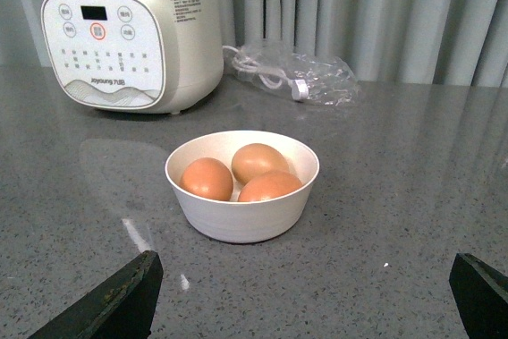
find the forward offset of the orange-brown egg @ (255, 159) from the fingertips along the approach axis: approx. 19.3 centimeters
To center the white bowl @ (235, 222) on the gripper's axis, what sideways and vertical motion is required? left by 3.3 centimeters, down by 7.7 centimeters
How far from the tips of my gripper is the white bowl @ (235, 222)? approx. 14.9 centimeters
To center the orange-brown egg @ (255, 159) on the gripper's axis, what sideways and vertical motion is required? left by 2.2 centimeters, down by 6.4 centimeters
